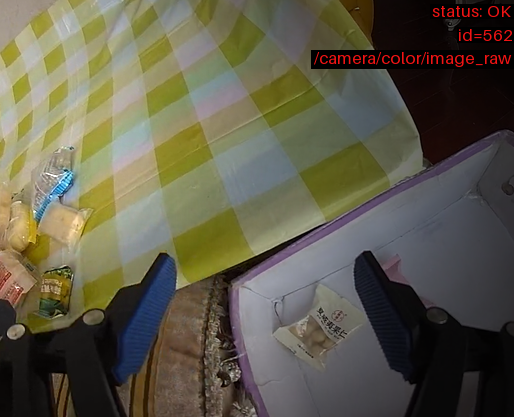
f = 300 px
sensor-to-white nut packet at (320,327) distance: 27.8 cm
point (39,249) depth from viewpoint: 28.9 cm
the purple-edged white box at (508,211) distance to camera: 24.9 cm
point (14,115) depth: 47.6 cm
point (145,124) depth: 31.7 cm
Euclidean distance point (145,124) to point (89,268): 17.2 cm
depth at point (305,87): 25.8 cm
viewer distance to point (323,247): 24.7 cm
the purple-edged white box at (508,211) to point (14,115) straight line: 88.9 cm
